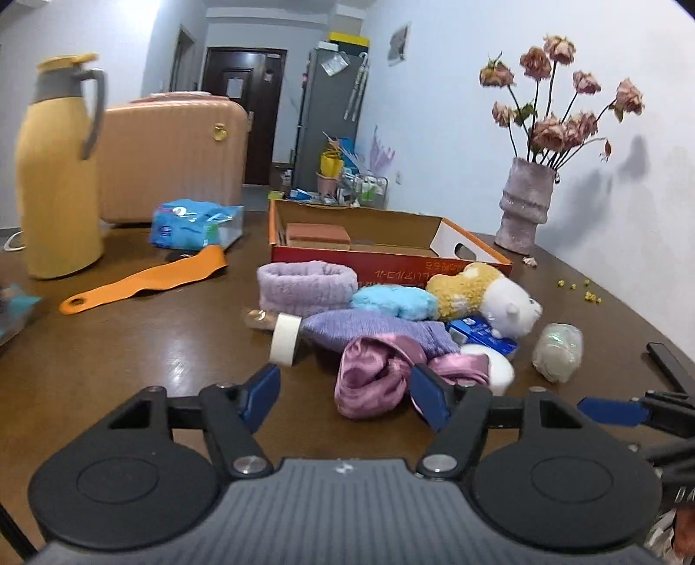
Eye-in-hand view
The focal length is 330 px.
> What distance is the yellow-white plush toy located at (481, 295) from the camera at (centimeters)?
The camera is 34.7 cm from the yellow-white plush toy located at (481, 295).
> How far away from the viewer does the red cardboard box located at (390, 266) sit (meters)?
I'd say 0.375 m.
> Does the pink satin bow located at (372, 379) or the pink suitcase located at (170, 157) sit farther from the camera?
My answer is the pink suitcase.
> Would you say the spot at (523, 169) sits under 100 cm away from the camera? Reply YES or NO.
YES
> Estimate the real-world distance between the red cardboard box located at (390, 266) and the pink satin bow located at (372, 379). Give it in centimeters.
About 17.1 cm.
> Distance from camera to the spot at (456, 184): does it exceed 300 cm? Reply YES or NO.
NO
